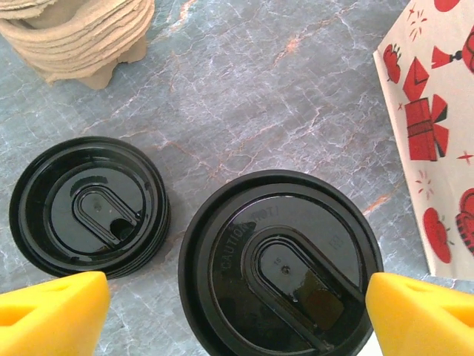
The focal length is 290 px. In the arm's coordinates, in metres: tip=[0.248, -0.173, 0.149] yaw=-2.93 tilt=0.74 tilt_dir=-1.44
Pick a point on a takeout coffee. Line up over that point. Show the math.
Takeout coffee: pixel (281, 263)
Spot straight below the gripper: (233, 282)
Gap right in the picture: about 0.019 m
Gap up in the picture: about 0.007 m
Picture right, in the arm's axes = (cos(yaw), sin(yaw)) = (cos(-2.93), sin(-2.93)) = (-0.978, -0.210)
Picture up, in the arm's axes = (-sin(yaw), cos(yaw)) = (0.210, -0.978)
Move = gap right * picture right + gap up * picture up = 0.019 * (-0.978, -0.210) + 0.007 * (0.210, -0.978) = (-0.017, -0.011) m
New position = tip + move = (0.248, -0.173) + (-0.017, -0.011) = (0.231, -0.184) m
Length of the move = sqrt((-0.017)^2 + (-0.011)^2) = 0.02025 m
Already lined up (within 0.02 m)? 0.02025 >= 0.02, so no
